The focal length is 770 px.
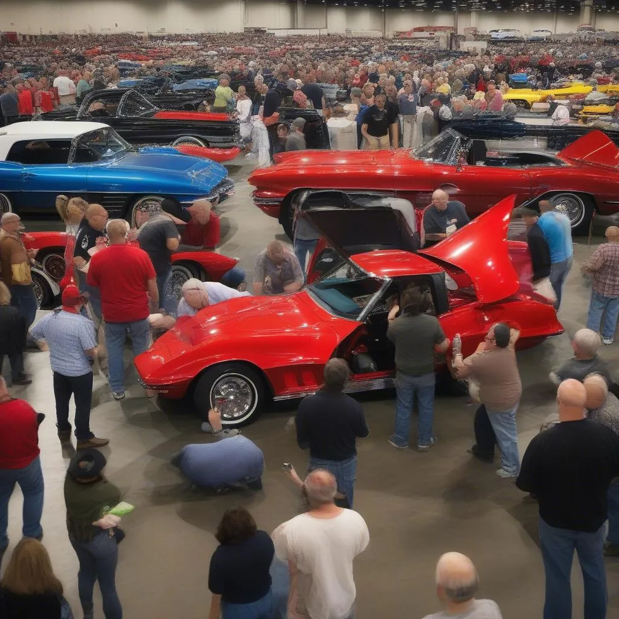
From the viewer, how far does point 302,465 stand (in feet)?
20.2

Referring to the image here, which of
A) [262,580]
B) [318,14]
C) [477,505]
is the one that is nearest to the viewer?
[262,580]

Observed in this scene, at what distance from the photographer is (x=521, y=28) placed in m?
53.4

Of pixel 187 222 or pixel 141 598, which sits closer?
pixel 141 598

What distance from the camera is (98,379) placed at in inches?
304

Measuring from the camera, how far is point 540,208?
334 inches

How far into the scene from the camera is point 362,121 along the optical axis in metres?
15.3

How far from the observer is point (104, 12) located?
27.8 m

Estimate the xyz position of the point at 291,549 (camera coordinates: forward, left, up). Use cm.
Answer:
(368, 9, -115)

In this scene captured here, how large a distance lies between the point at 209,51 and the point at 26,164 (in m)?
20.8

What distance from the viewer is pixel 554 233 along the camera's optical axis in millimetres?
8289

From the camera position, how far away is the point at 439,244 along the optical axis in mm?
7758

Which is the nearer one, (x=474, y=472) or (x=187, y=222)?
(x=474, y=472)

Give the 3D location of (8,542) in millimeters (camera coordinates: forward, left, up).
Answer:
(5246, 2049, -1587)

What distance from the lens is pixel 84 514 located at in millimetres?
4137

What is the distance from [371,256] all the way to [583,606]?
12.0 ft

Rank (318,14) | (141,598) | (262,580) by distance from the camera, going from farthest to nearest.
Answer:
(318,14) → (141,598) → (262,580)

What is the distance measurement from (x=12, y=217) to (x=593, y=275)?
232 inches

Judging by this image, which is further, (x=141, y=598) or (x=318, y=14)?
(x=318, y=14)

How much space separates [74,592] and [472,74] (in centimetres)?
2257

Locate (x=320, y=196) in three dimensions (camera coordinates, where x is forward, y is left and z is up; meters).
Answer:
(10.35, -0.15, 1.52)

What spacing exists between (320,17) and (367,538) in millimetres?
42085

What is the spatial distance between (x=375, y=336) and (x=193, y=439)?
1.80 meters
